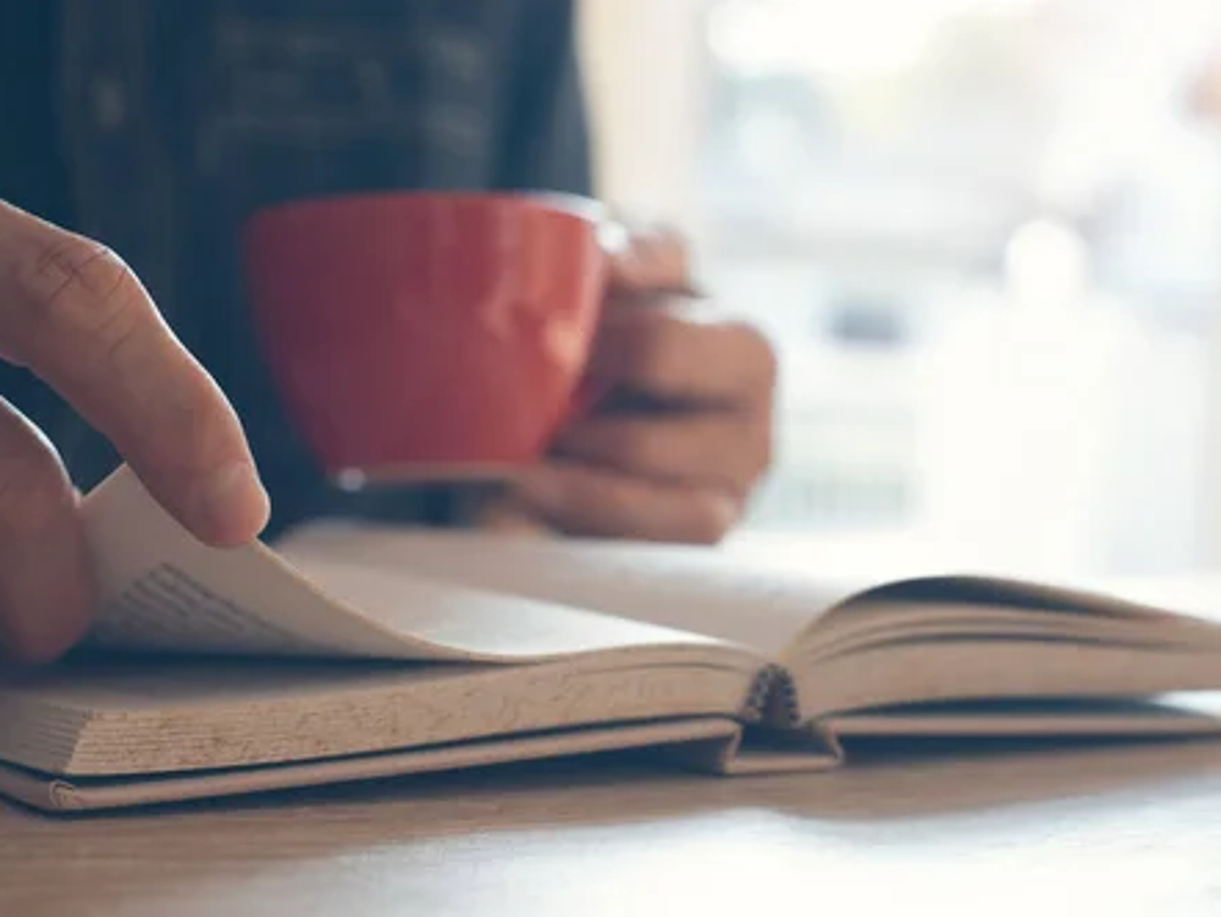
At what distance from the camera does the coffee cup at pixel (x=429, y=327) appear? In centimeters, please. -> 68.3 cm.
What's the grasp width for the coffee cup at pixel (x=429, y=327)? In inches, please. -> 3.5 in.
